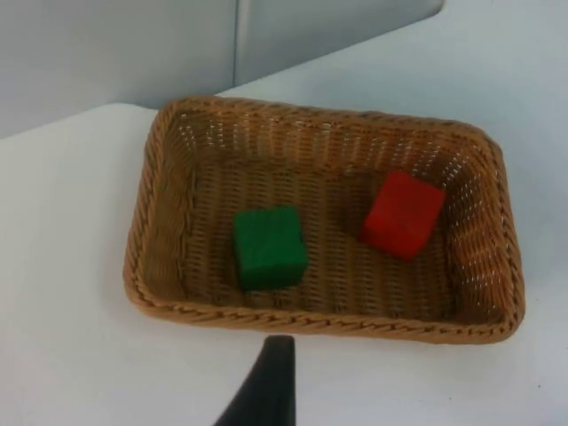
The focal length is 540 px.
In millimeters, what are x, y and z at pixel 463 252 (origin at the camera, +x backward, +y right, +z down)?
(-464, 149, 25)

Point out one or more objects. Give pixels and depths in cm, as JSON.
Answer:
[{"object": "green cube", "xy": [270, 248], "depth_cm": 40.2}, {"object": "basket", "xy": [319, 322], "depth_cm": 37.9}, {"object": "red cube", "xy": [404, 214], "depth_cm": 42.8}]

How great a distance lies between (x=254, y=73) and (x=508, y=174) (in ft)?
0.925

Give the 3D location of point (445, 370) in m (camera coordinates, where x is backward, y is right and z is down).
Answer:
(-0.442, 0.128, 0.119)

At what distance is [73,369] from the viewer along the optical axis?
407mm

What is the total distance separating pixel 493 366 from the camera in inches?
17.67

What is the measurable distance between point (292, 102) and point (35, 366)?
1.076 ft

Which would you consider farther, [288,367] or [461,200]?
[461,200]

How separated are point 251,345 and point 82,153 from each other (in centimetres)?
22.9

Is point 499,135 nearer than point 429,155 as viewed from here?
No

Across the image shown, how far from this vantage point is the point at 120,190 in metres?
0.478

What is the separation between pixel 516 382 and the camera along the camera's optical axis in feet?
1.461

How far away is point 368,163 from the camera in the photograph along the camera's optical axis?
19.46 inches

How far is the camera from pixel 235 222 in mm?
410

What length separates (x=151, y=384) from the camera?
1.342ft

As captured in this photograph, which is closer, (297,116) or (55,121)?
(297,116)

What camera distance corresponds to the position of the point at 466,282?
0.453m

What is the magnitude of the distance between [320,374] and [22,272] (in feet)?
0.817
